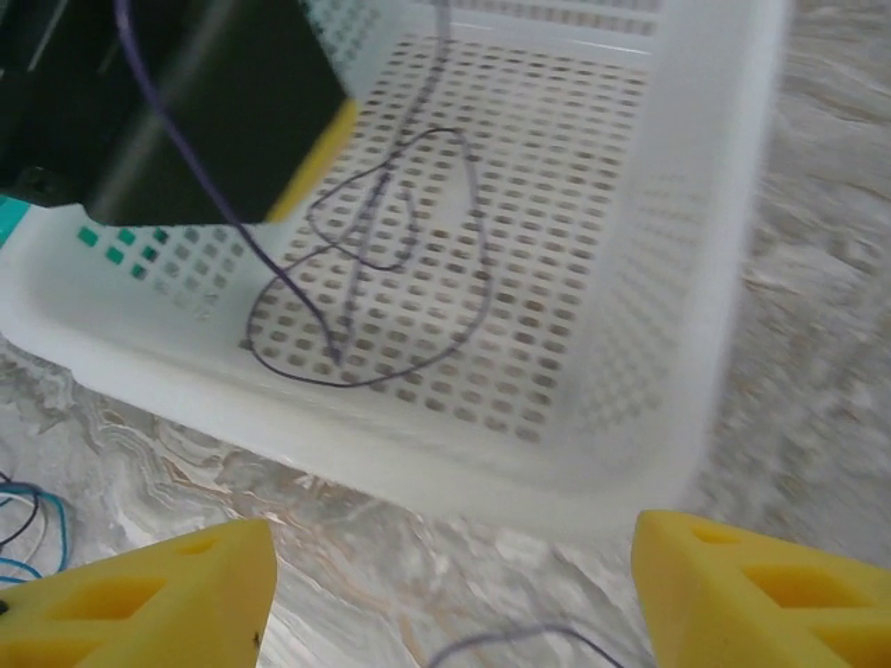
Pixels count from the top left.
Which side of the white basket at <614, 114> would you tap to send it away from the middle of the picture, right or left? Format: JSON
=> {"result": "left"}
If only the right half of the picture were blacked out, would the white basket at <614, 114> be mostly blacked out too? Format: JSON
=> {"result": "yes"}
